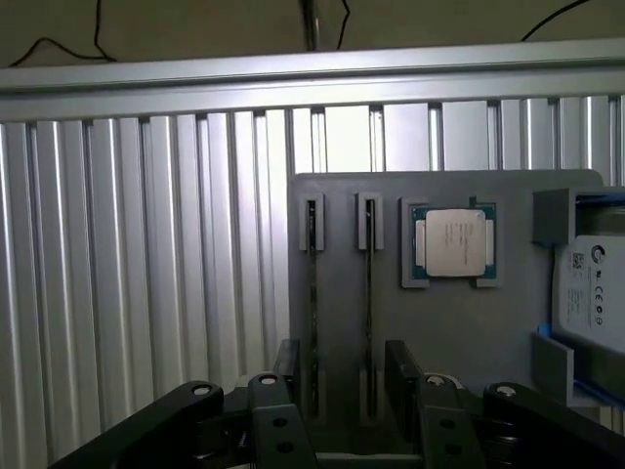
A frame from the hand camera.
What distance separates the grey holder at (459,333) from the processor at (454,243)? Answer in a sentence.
In the real scene, the grey holder at (459,333) and the processor at (454,243) are separated by 62 millimeters, point to point.
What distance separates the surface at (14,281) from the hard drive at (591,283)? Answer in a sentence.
In the real scene, the surface at (14,281) and the hard drive at (591,283) are separated by 375 millimeters, point to point.
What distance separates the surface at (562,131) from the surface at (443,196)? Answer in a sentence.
In the real scene, the surface at (562,131) and the surface at (443,196) are separated by 95 millimeters, point to point.
